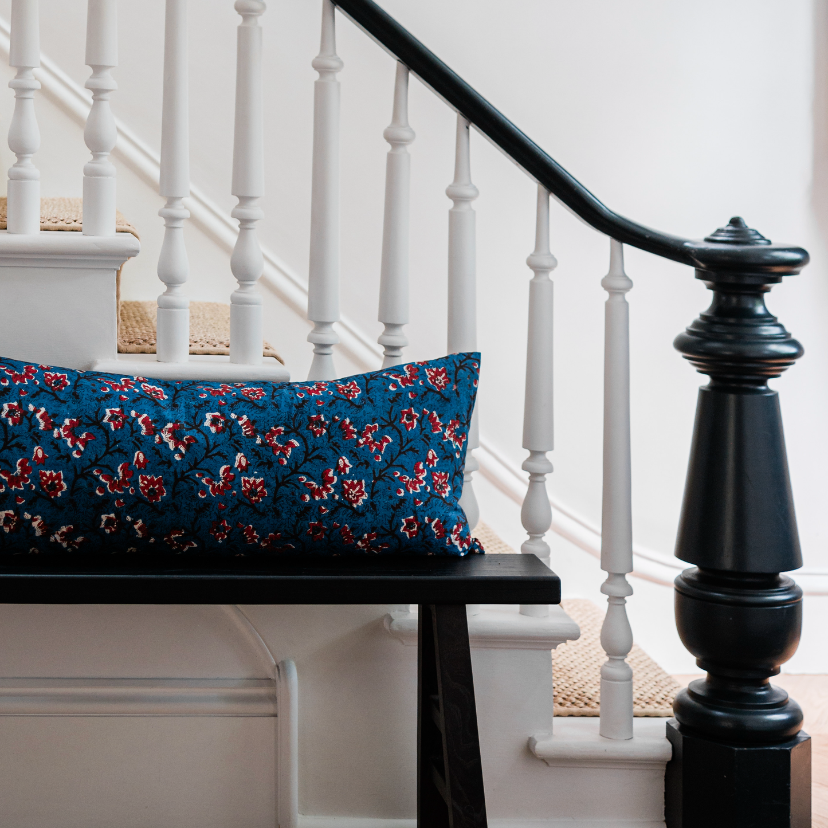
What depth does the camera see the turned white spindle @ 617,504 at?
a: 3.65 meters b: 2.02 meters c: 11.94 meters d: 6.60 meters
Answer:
b
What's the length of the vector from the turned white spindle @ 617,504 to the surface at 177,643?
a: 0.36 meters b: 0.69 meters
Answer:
b
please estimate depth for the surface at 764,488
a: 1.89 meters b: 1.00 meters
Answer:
a
